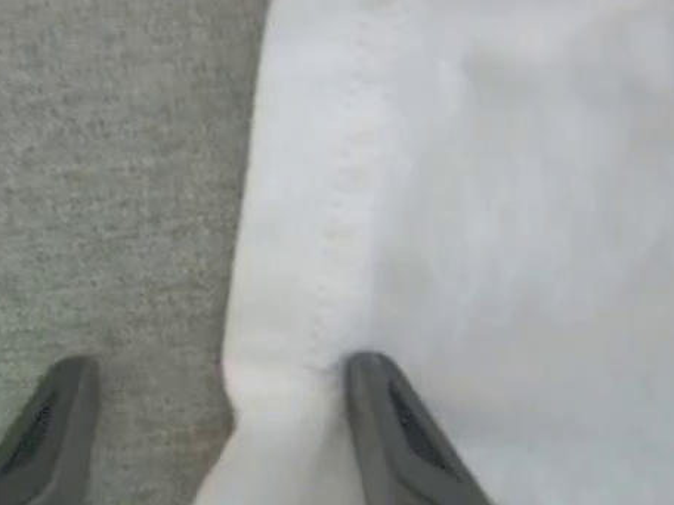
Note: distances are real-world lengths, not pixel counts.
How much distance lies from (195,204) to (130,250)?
0.036 feet

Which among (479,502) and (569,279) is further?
(569,279)

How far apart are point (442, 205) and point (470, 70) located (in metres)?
0.020

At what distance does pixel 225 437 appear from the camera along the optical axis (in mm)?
94

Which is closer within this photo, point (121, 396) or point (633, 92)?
point (121, 396)

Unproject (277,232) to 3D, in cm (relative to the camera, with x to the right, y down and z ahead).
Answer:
(-0.8, -0.3, 10.0)

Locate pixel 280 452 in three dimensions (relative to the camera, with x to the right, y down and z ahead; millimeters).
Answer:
(-7, 27, 95)

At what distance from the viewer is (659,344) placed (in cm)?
10.4

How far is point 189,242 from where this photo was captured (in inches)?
3.81

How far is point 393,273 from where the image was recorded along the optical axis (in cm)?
10.3

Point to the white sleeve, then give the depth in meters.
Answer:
[583, 263], 0.106 meters

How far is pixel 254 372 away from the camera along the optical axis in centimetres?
9.6

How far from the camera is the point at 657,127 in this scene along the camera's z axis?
11.1 cm

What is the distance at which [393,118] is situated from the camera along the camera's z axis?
0.349ft

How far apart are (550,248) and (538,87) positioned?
23 mm

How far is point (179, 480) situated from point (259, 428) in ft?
0.042

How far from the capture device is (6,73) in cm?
9.8
